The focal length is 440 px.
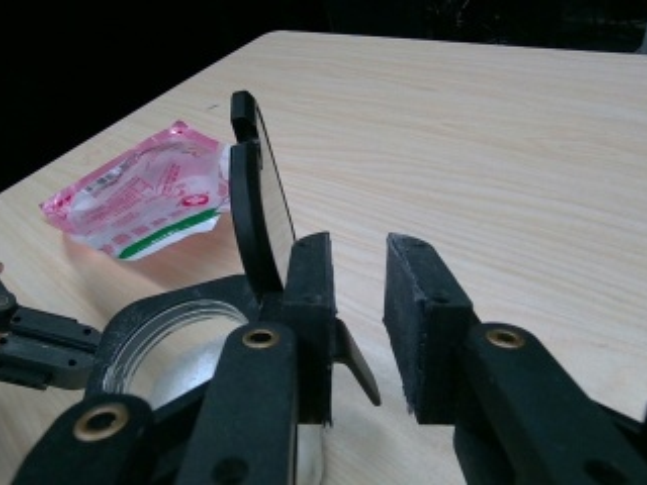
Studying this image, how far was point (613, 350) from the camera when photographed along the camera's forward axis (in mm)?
215

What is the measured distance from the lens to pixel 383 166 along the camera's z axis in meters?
0.363

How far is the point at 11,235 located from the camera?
406 millimetres

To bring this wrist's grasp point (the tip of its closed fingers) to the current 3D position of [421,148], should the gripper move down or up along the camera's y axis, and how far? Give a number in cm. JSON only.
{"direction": "up", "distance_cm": 8.6}

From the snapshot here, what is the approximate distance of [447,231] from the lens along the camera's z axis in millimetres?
296

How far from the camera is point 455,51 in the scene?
1.616 ft

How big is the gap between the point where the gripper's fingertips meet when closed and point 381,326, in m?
0.149

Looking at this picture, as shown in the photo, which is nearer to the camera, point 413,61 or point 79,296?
point 79,296

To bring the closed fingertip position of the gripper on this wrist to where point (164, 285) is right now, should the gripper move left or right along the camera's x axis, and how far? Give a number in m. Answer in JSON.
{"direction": "left", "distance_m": 0.122}

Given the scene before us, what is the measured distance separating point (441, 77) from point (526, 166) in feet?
0.571

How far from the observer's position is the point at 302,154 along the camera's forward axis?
1.317 ft

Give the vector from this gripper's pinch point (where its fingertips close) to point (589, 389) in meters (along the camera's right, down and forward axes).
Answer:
(0.116, 0.062, 0.092)

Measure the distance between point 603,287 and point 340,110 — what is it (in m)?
0.294

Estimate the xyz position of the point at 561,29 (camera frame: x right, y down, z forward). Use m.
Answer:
(0.846, -0.761, 1.557)

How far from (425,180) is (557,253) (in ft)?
0.363

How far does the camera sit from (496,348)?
2.69 inches

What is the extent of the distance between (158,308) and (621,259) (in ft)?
0.823

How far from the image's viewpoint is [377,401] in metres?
0.194

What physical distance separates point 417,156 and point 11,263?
357mm

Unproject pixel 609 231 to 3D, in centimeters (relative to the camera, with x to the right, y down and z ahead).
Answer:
(17.5, -0.7, 26.8)

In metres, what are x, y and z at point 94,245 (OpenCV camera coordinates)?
(-0.166, 0.002, 0.315)

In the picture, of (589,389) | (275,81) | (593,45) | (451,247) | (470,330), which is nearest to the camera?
(470,330)

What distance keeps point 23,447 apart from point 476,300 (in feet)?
0.884

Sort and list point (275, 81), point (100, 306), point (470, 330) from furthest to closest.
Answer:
point (275, 81), point (100, 306), point (470, 330)

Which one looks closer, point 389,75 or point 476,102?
point 476,102

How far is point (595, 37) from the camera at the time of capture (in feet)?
5.152

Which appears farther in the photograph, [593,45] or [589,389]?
[593,45]
